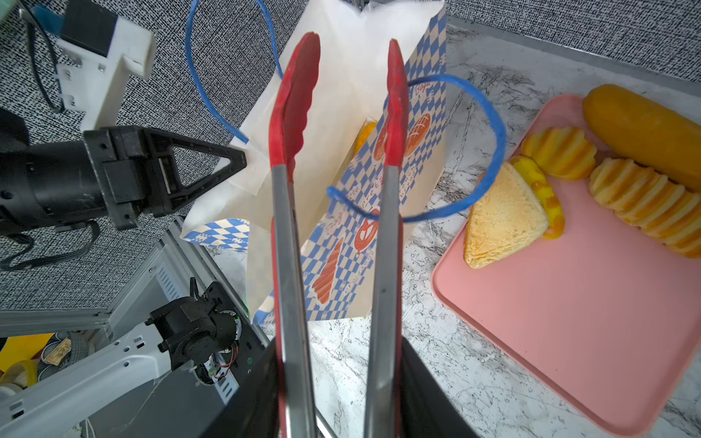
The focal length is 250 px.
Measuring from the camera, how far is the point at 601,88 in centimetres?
34.3

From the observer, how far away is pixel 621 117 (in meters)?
0.326

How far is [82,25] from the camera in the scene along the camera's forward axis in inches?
6.69

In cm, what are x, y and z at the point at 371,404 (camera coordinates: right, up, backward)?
(0.9, -5.4, -7.3)

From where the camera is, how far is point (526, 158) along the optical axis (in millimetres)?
378

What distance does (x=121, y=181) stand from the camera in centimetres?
17.6

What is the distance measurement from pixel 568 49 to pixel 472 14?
19.6cm

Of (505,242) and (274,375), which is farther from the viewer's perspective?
(505,242)

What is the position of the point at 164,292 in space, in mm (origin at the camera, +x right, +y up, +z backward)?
(-415, -182, -579)

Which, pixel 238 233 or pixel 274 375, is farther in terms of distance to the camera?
pixel 238 233

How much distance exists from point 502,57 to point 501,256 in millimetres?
370

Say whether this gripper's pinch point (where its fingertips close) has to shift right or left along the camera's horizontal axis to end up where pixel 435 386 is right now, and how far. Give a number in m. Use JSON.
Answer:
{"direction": "right", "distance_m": 0.027}

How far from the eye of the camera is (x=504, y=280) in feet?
1.189

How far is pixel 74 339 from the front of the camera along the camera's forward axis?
1.822ft

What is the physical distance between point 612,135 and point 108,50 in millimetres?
560

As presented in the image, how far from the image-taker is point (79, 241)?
0.508m

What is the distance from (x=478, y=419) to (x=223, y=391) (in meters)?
0.425

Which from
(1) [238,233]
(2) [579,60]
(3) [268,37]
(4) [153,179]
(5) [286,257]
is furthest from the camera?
(3) [268,37]

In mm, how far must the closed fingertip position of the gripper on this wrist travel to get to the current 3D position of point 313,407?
22

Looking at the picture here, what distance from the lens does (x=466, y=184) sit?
0.423 meters

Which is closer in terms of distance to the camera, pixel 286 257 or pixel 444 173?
pixel 286 257

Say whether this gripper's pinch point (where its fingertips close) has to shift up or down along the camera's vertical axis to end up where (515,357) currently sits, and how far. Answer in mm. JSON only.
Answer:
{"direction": "down", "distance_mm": 134}

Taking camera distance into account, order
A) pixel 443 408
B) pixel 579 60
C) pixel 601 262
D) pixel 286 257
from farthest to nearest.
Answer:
1. pixel 579 60
2. pixel 601 262
3. pixel 286 257
4. pixel 443 408

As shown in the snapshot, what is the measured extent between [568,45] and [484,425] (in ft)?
2.018

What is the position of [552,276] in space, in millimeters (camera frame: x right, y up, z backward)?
(300, -87, -346)

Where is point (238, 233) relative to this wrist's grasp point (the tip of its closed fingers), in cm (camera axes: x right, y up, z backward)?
(-9.9, 2.9, -14.7)

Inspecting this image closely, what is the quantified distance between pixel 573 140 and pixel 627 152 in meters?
0.066
